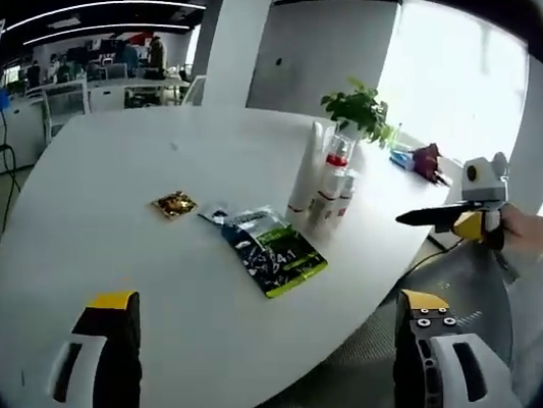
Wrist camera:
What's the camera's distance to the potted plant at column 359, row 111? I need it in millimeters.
The depth is 931 millimeters.

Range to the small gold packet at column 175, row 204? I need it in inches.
About 13.8 inches.

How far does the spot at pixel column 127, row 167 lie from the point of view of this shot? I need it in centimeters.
Looks like 41.2 centimeters.

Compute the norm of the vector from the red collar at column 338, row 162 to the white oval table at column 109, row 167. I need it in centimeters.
About 49.3 centimeters.

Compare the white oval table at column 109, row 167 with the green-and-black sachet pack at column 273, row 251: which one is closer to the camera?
The green-and-black sachet pack, it seems.

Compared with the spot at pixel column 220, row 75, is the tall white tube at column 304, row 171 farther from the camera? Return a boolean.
False

